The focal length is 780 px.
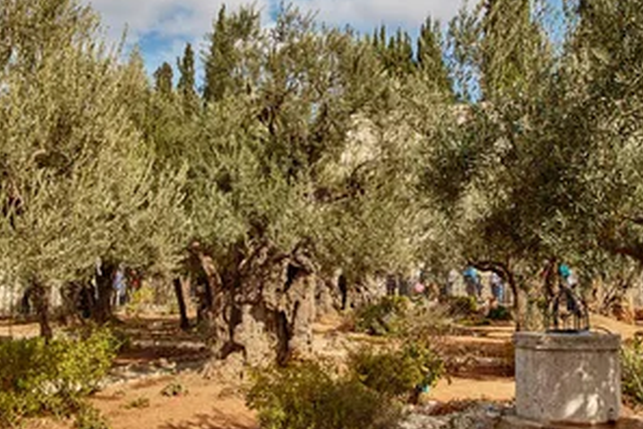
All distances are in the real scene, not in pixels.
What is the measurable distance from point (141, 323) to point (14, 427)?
1968 centimetres

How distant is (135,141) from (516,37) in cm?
719

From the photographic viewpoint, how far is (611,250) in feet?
27.3

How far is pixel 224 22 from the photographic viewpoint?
17.1 meters

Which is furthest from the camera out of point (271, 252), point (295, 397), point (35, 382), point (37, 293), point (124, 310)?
point (124, 310)

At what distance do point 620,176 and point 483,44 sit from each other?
4393 mm

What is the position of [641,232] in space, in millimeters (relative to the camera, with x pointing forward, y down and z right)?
(8926, 205, 3708)

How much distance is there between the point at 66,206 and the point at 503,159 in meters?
6.23

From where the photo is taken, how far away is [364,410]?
9.81 metres

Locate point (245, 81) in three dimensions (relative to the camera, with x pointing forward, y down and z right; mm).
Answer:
(16707, -2906, -1643)

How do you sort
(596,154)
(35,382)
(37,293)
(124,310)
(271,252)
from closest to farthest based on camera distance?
(596,154) → (35,382) → (37,293) → (271,252) → (124,310)

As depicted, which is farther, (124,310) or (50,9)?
(124,310)

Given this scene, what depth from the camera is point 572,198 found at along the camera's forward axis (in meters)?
7.60

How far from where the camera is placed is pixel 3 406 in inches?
430

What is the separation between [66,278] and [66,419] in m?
2.57

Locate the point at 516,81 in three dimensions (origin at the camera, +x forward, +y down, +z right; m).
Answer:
(8.62, -1.51, 2.21)

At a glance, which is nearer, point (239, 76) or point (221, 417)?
point (221, 417)

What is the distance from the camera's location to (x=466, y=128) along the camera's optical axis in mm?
8709

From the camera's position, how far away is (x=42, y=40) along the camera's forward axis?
13.1m

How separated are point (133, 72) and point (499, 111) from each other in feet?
40.2

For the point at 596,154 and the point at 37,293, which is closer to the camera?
the point at 596,154

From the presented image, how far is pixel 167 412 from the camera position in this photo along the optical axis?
45.5 feet

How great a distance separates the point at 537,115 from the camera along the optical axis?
25.7ft
